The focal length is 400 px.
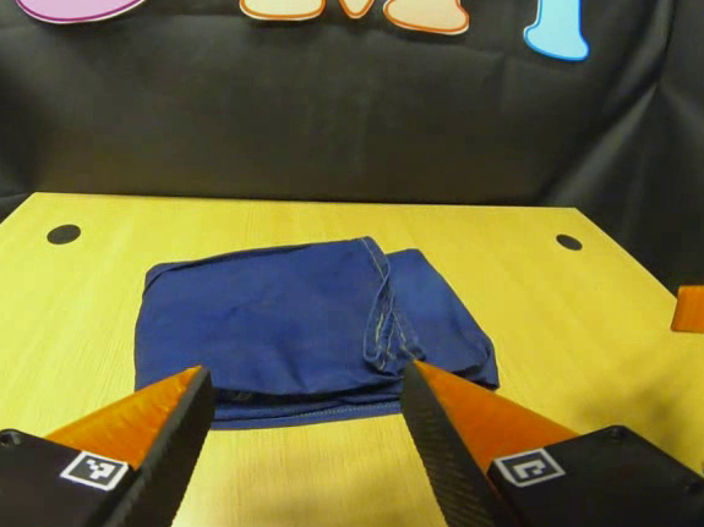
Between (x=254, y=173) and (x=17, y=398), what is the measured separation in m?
0.49

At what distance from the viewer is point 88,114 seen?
0.46 metres

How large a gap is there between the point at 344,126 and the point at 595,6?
0.55 meters

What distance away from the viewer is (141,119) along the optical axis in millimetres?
490

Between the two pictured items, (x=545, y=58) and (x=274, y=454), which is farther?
(x=545, y=58)

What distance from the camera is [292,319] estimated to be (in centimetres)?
34.4

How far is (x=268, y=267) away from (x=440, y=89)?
404mm

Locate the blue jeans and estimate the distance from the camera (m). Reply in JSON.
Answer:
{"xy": [309, 331], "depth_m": 0.333}

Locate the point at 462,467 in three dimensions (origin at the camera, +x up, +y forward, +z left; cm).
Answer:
(-5.8, 8.3, -2.8)

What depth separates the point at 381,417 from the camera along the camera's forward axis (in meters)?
0.32

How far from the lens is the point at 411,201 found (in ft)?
2.21

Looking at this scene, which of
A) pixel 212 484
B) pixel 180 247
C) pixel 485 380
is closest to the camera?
pixel 212 484

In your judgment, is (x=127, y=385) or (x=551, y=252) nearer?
(x=127, y=385)

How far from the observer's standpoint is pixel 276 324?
1.099ft

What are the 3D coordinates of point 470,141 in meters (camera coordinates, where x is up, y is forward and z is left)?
(0.228, 0.613, -0.207)

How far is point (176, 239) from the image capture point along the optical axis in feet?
1.68

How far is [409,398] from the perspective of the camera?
0.14m

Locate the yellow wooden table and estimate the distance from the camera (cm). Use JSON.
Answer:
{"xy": [14, 325], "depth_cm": 30.7}

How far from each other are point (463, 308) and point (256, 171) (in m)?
0.39
